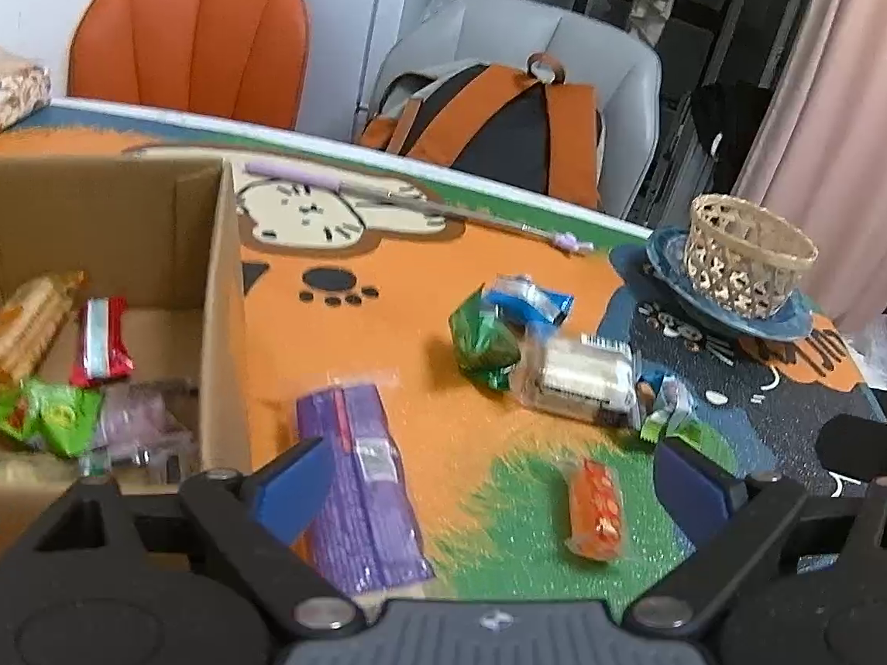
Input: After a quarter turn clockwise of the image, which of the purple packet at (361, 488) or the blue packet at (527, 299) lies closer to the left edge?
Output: the purple packet
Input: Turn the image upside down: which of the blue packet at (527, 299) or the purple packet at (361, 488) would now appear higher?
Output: the purple packet
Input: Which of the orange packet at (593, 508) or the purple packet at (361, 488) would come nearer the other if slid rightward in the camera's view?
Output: the purple packet
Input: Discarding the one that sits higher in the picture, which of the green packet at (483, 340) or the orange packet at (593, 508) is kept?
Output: the orange packet
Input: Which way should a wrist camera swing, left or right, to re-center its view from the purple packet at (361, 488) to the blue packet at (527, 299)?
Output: right
